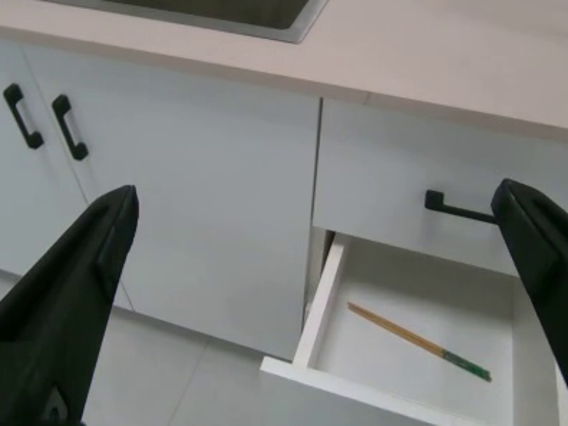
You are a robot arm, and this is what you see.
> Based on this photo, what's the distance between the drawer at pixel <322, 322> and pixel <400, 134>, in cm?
26.1 cm
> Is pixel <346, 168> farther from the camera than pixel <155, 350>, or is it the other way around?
Pixel <155, 350>
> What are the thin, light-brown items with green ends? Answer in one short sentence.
They look like a pair of chopsticks.
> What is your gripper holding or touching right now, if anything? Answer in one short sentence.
My gripper isn't holding anything; its fingers are open and empty.
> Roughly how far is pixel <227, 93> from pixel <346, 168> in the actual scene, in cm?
16.6 cm
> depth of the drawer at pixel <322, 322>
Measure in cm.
61.2 cm
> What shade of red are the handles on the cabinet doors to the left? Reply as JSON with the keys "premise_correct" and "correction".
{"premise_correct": false, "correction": "The handles on the cabinet doors are black, not red."}
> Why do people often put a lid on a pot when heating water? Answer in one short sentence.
A lid traps heat, so the water boils sooner and less energy is wasted.
